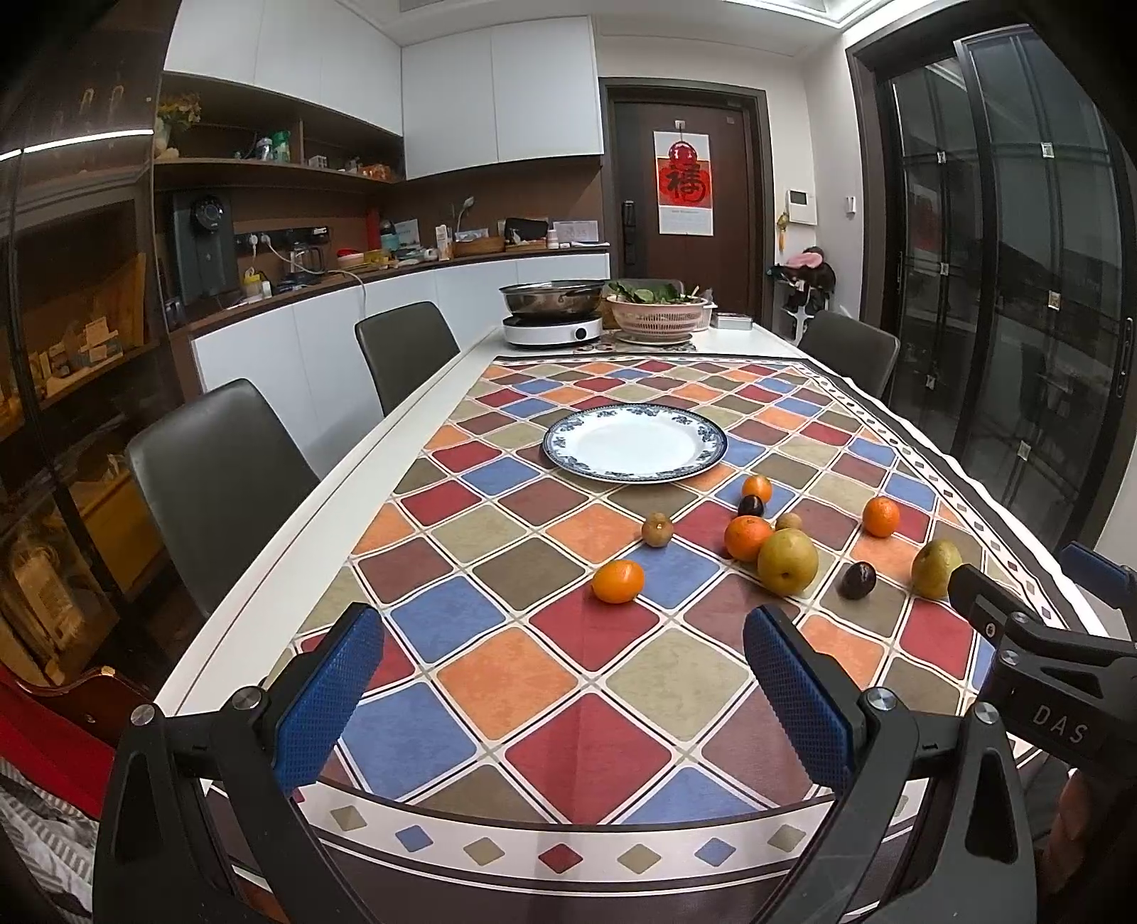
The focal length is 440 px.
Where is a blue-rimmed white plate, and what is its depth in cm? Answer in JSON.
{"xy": [625, 444], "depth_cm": 52.8}
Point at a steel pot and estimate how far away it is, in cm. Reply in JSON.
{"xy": [562, 300], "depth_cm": 93.4}
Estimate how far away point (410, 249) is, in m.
2.105
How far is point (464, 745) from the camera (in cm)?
21.3
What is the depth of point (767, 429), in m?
0.554
